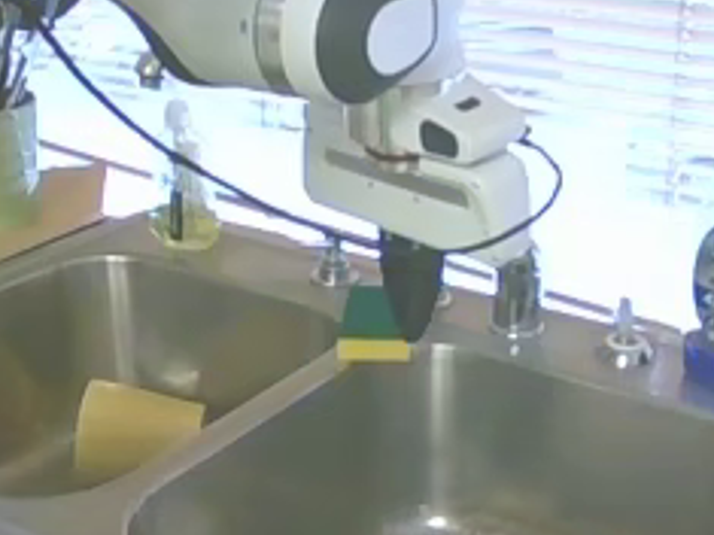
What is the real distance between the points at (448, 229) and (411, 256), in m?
0.059
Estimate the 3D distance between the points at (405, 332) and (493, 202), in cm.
17.2
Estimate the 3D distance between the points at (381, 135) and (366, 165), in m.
0.066
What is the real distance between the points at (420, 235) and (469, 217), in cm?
5.5
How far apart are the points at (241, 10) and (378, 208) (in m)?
0.212
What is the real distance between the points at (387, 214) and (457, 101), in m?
0.110
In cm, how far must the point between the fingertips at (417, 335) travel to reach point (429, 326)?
1.3
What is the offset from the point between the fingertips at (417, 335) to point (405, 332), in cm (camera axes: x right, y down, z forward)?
-1.0, -0.2, -1.0
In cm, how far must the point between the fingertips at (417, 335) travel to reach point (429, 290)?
4.9
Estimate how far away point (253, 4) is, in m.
0.710
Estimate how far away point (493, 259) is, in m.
0.817
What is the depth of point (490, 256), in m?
0.816
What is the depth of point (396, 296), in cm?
92.0
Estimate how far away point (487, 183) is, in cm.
78.9
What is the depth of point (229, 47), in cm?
72.7
